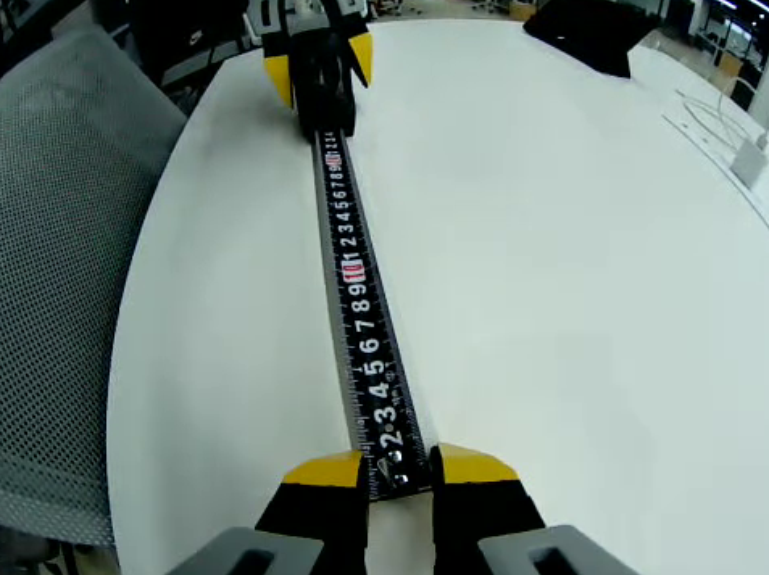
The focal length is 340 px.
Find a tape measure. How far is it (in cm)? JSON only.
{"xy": [379, 403], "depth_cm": 12.9}
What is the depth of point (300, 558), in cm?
4.7
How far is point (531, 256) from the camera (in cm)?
17.4
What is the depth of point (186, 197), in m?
0.23
